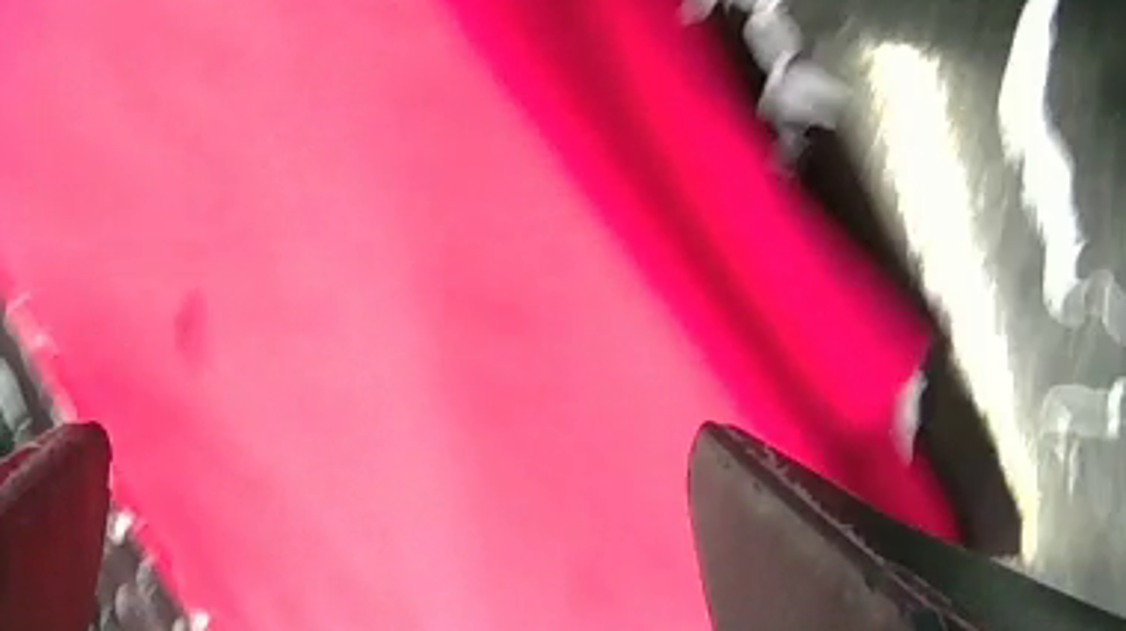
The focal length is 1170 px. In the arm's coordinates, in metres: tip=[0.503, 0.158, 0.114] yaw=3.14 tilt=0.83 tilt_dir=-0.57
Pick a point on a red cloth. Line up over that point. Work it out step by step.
Red cloth: at (360, 185)
Where the gripper would land: (665, 284)
Offset right in the image ≈ -0.071 m
Offset up in the image ≈ 0.000 m
Image right, in the arm's axes = (cos(yaw), sin(yaw)) = (cos(3.14), sin(3.14)) = (-1.000, 0.002)
Image up, in the arm's axes = (-sin(yaw), cos(yaw)) = (-0.002, -1.000)
Move = offset right × image right + offset up × image up = -0.071 × (-1.000, 0.002) + 0.000 × (-0.002, -1.000) = (0.071, 0.000) m
Target = tip + move = (0.503, 0.158) + (0.071, 0.000) = (0.574, 0.158) m
Length of the move = √(0.071² + 0.000²) = 0.071 m
Lined up before moving (within 0.02 m)? 0.071 ≥ 0.02, so no
